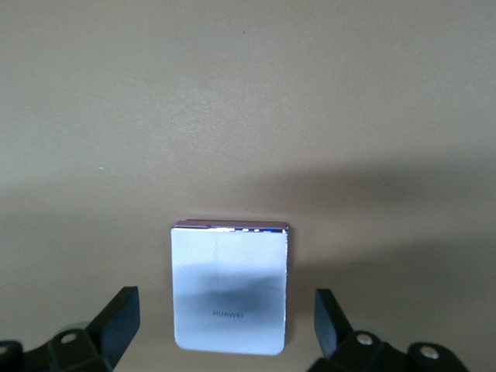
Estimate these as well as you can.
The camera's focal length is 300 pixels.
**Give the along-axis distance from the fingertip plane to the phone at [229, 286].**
1.0 in.

